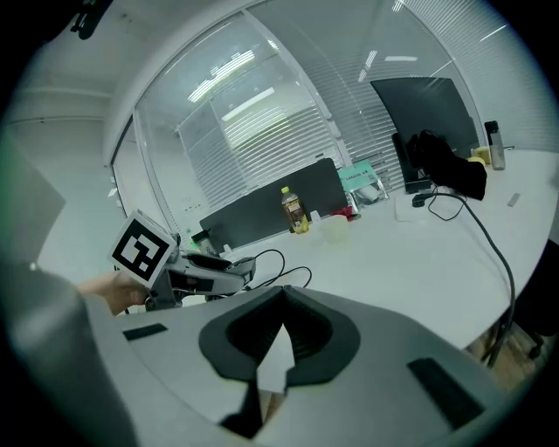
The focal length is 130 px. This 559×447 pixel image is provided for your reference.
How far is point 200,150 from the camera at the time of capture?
677 mm

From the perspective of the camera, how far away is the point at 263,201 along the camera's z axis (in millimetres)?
619

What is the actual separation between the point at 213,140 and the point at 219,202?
1.233 ft

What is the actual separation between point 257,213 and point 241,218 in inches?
3.75

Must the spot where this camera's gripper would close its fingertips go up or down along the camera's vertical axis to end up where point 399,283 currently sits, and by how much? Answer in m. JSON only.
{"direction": "down", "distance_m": 0.047}

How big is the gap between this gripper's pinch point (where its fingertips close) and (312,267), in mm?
234

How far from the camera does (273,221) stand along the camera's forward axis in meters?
0.643

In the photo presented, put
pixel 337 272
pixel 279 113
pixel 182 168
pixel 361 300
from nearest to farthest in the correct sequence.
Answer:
pixel 361 300 → pixel 337 272 → pixel 279 113 → pixel 182 168

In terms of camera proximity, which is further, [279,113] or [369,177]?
[279,113]

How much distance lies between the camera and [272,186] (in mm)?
589

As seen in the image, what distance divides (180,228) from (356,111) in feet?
4.388

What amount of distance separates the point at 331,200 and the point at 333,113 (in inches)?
16.07

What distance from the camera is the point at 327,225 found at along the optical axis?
0.375 metres

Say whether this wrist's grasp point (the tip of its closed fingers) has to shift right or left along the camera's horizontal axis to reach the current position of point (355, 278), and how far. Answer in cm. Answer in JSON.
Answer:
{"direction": "right", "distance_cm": 14.5}

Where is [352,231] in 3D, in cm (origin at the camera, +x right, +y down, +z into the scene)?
(21.6, 3.1, 38.4)

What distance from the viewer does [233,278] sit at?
18.2cm

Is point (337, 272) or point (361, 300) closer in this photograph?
point (361, 300)

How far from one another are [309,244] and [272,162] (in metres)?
0.440

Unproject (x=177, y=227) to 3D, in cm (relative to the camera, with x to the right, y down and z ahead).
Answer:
(-82.5, 4.5, 87.9)

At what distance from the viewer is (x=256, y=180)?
2.196 ft

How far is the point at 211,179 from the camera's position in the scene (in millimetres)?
713

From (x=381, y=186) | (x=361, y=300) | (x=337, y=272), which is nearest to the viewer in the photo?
(x=361, y=300)

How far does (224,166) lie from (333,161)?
571mm

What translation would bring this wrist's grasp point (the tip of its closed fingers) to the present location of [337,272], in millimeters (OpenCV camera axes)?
(124, 56, 154)

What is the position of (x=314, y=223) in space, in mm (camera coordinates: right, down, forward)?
(146, 6, 593)

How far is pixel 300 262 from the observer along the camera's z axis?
363 mm

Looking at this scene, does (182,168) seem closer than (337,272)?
No
